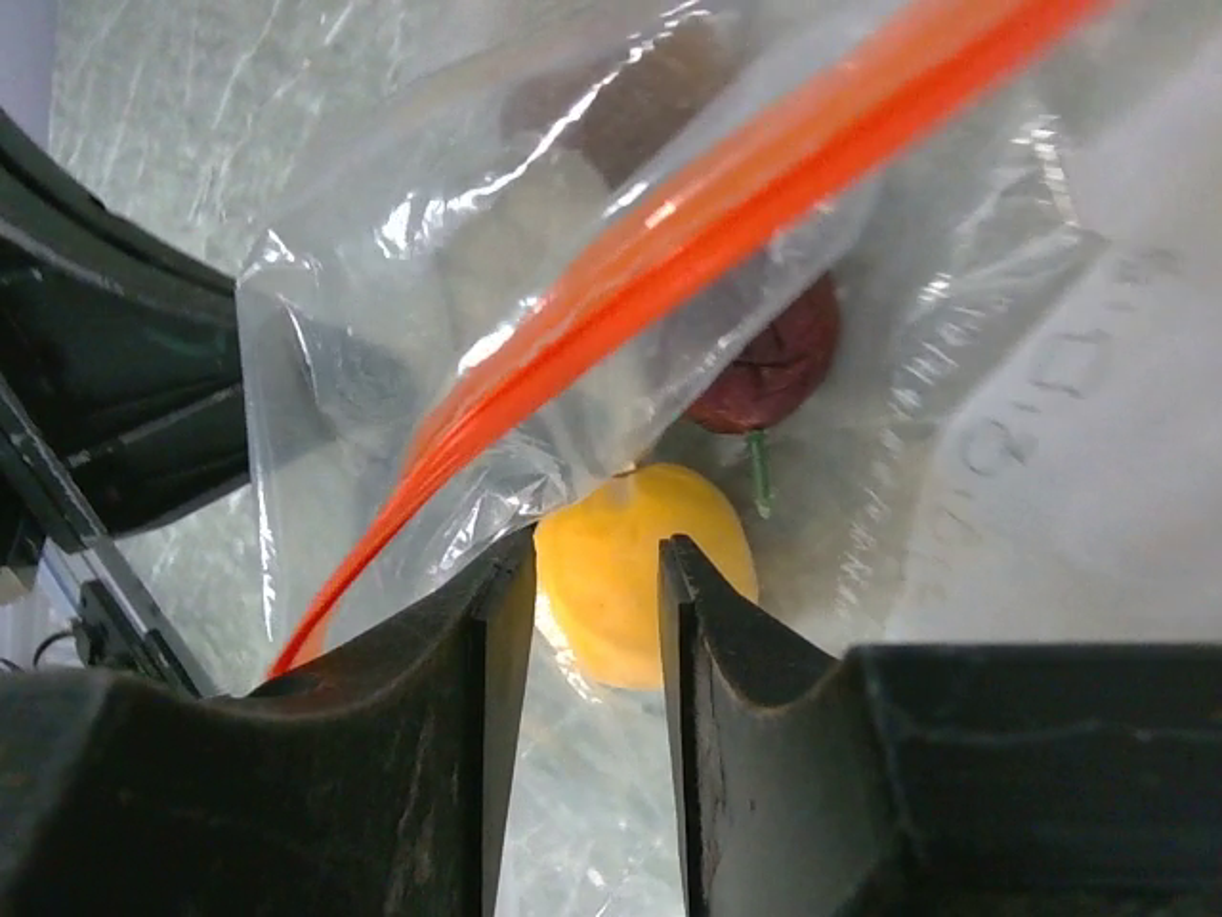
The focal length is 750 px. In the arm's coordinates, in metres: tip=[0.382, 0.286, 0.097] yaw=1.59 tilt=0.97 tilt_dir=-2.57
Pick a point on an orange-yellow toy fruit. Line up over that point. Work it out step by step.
Orange-yellow toy fruit: at (596, 545)
Going straight down, the gripper lands at: (794, 486)
Gap right in the image ≈ -0.022 m
Gap up in the image ≈ -0.009 m
Image right, in the arm's axes = (cos(yaw), sin(yaw)) = (cos(1.59), sin(1.59)) = (-0.019, 1.000)
Image up, in the arm's axes = (-sin(yaw), cos(yaw)) = (-1.000, -0.019)
Move = gap right · image right + gap up · image up = -0.022 · (-0.019, 1.000) + (-0.009) · (-1.000, -0.019) = (0.009, -0.022) m
New position = tip + move = (0.382, 0.286) + (0.009, -0.022) = (0.391, 0.264) m
Distance to move = √(0.009² + (-0.022)²) = 0.024 m
Lined up already (within 0.02 m)? 0.024 ≥ 0.02, so no
